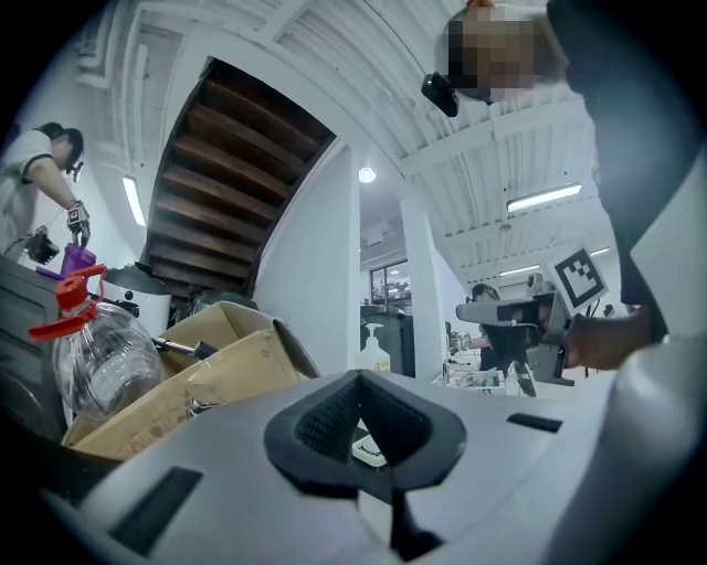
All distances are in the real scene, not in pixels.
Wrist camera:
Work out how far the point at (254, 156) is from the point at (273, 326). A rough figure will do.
166 centimetres
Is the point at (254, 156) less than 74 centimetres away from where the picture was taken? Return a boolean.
false
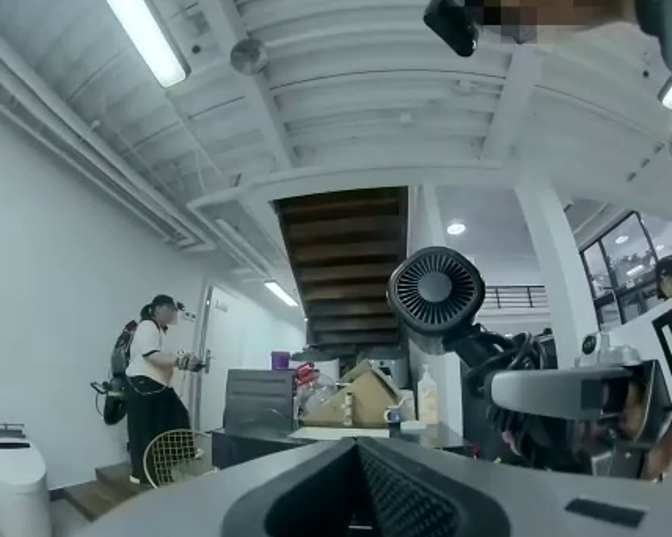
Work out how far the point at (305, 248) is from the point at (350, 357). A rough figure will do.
166 centimetres
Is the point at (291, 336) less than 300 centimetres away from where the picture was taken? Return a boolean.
false
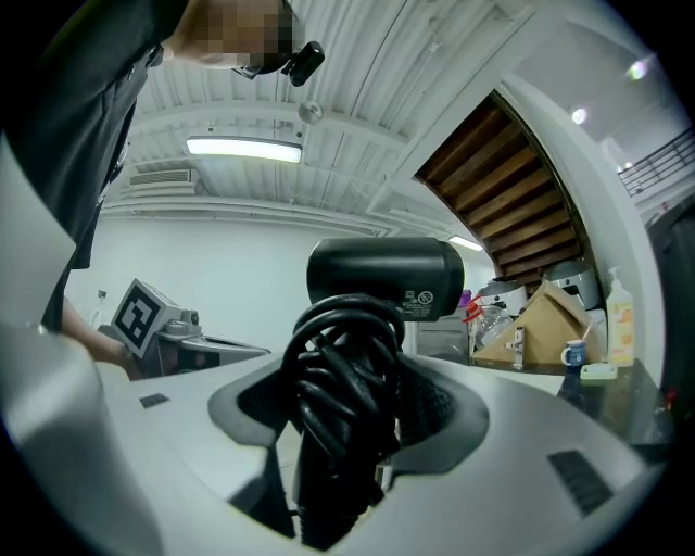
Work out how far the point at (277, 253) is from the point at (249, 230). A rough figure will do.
60 centimetres
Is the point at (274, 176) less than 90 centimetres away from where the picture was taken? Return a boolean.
false
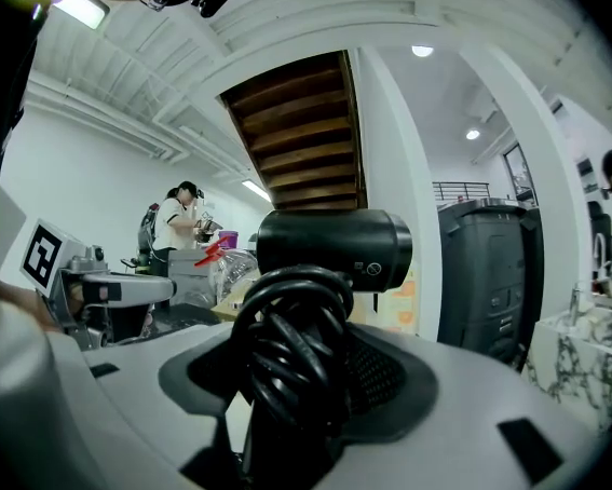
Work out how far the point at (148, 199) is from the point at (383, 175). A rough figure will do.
281 centimetres
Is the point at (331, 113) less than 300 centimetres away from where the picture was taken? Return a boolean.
true
